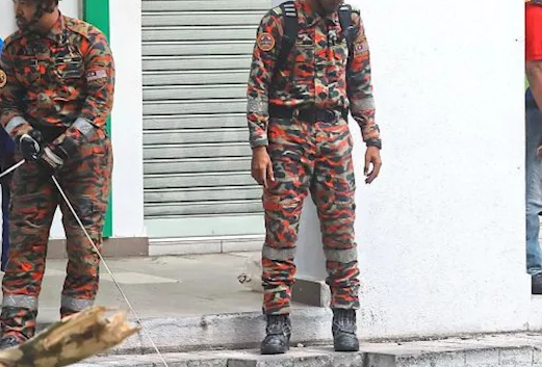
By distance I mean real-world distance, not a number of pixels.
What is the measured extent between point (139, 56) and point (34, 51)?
25.5 ft

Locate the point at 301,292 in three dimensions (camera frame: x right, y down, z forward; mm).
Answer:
(148, 535, 20375)

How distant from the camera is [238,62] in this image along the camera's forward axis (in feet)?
88.3

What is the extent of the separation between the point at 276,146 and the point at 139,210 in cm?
735

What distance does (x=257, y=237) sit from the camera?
27.0m

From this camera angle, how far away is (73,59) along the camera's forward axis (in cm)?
1820

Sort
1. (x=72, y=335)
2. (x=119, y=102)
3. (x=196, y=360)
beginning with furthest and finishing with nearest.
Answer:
1. (x=119, y=102)
2. (x=196, y=360)
3. (x=72, y=335)

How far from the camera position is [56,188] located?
1844cm

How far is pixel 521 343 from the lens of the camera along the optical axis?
19.5 metres

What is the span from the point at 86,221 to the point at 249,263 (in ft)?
20.1

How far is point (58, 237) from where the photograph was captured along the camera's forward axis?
25591 millimetres

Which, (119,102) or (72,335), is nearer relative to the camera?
(72,335)

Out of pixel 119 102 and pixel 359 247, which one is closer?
pixel 359 247

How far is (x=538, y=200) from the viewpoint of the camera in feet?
71.0

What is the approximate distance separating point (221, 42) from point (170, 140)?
2.42 ft

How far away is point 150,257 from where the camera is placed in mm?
25960

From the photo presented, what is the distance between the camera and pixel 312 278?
20297mm

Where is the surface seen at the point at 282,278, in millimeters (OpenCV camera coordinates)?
(52, 430, 18911)

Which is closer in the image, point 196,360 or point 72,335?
point 72,335

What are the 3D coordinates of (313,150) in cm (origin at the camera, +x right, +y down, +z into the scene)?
(19, -15, 1876)

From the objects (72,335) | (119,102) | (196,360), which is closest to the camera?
(72,335)

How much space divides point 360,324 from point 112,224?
6.00m

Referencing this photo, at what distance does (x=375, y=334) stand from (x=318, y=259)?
47cm
